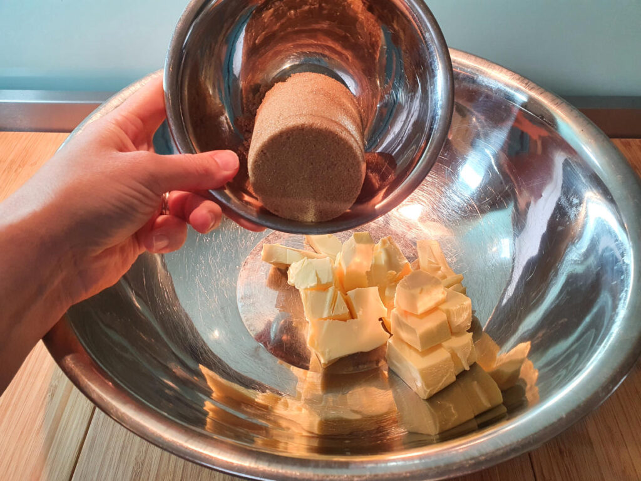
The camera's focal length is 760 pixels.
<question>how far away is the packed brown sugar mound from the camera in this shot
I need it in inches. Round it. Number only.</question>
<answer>16</answer>
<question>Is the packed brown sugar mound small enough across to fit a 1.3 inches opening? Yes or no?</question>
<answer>no</answer>
